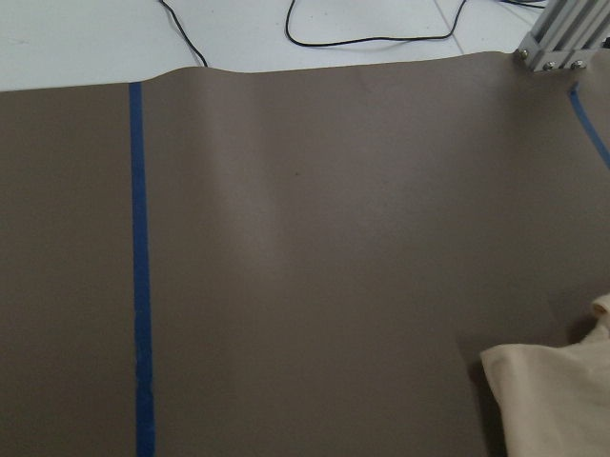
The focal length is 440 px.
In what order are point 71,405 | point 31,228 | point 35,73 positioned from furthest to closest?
1. point 35,73
2. point 31,228
3. point 71,405

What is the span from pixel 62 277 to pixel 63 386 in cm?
7.0

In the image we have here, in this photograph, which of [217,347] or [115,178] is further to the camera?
[115,178]

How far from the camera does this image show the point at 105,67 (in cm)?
52.2

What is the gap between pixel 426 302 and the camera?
1.006ft

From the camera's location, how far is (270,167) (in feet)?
1.143

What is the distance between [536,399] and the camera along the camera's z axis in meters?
0.280

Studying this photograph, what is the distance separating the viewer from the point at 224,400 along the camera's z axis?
26.4 cm

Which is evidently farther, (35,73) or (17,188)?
(35,73)

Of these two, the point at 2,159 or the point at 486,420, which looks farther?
the point at 2,159

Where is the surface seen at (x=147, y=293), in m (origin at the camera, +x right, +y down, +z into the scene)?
(-0.104, 0.041, 0.290)

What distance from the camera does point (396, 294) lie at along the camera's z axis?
30.7 centimetres

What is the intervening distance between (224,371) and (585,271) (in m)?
0.272

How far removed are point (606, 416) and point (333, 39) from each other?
508 millimetres

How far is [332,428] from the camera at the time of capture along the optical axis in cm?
26.2

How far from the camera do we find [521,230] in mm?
343

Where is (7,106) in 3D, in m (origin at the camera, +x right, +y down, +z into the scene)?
(-0.238, -0.100, 0.352)

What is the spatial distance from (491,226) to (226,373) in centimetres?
22.4

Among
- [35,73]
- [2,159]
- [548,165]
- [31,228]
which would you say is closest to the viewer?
[31,228]

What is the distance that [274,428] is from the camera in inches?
10.20

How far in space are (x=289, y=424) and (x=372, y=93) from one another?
0.926 ft

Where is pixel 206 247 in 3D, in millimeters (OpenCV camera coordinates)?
(-69, 11, 310)

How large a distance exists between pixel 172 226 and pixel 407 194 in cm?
17.9
